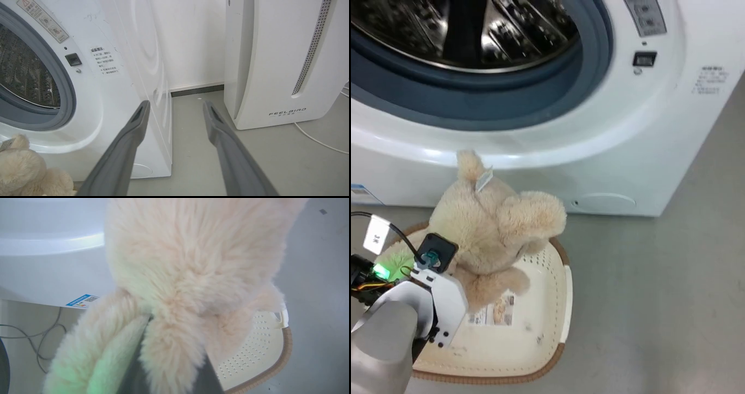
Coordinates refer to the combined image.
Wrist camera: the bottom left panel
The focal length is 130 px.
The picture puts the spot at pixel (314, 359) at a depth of 31.3 centimetres.
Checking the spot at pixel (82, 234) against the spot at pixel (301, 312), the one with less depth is the spot at pixel (82, 234).
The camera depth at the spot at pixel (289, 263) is 38.0 centimetres.
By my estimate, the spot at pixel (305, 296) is 35.1 centimetres from the camera.
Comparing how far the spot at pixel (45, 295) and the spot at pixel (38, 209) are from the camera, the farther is the spot at pixel (45, 295).
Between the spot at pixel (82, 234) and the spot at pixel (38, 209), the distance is 5.8 centimetres.
